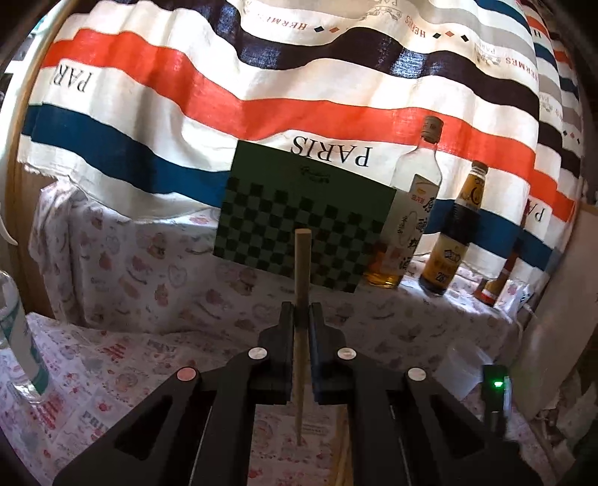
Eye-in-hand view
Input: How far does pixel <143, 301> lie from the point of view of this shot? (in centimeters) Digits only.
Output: 29.6
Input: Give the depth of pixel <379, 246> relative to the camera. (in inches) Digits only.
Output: 11.7
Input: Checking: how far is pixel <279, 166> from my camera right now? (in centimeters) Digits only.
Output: 21.8
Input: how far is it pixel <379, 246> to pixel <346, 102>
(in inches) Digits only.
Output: 8.3
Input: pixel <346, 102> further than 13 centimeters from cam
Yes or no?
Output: Yes.
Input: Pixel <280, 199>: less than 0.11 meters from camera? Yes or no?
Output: No.
